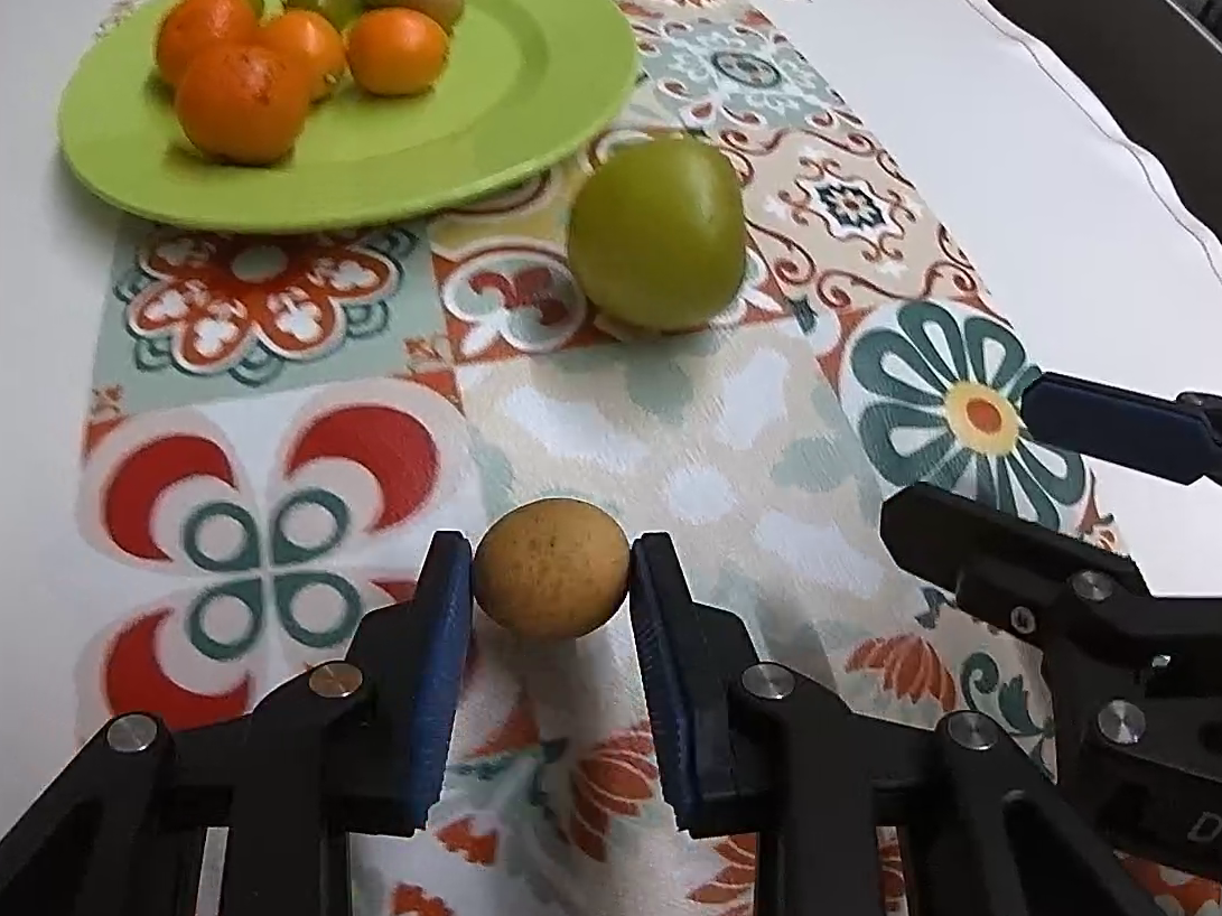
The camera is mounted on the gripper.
Measured horizontally, which is nearer the right border of the photo: the patterned table runner @ 299,408 or the large green fruit @ 660,215?
[a] the large green fruit [b] the patterned table runner
[a]
Turning the picture a quarter turn counterclockwise, is the patterned table runner @ 299,408 then above or below the large green fruit @ 660,215?
[a] above [b] below
[b]
If a banner gradually covered the image from the bottom up, which of the patterned table runner @ 299,408 or the large green fruit @ 660,215 would be hidden first?
[a] the patterned table runner [b] the large green fruit
[a]
